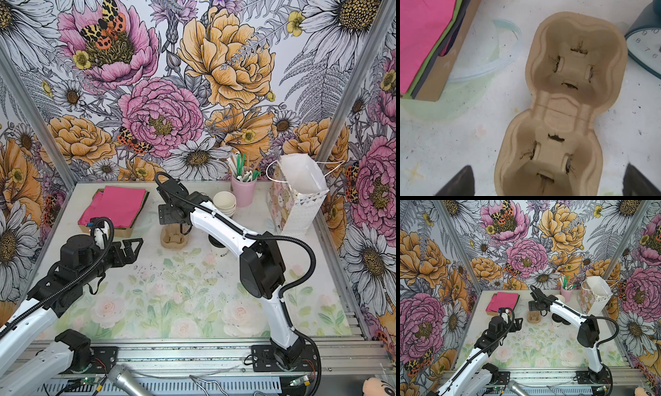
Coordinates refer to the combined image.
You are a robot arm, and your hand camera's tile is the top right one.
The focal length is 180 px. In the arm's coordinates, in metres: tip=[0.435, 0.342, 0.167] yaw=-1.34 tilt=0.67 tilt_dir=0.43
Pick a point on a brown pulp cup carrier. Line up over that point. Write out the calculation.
Brown pulp cup carrier: pixel (563, 120)
Going straight down, the gripper lands at: (563, 137)
Gap right in the image ≈ 0.004 m
Gap up in the image ≈ 0.022 m
Image right, in the arm's axes = (cos(yaw), sin(yaw)) = (cos(-1.34), sin(-1.34)) = (0.229, -0.973)
Image up, in the arm's axes = (-sin(yaw), cos(yaw)) = (0.973, 0.229)
Move = gap right × image right + gap up × image up = 0.004 × (0.229, -0.973) + 0.022 × (0.973, 0.229) = (0.022, 0.001) m
New position = tip + move = (0.435, 0.342) + (0.022, 0.001) = (0.457, 0.343) m
Distance to move = √(0.022² + 0.001²) = 0.022 m
Already lined up (within 0.02 m)? 0.022 ≥ 0.02, so no
